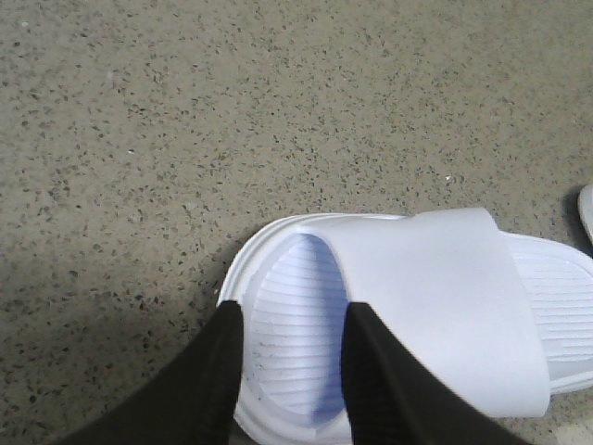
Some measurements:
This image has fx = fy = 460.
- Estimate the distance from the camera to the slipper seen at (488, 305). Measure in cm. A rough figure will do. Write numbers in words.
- Eighteen centimetres.
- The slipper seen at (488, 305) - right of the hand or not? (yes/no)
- Yes.
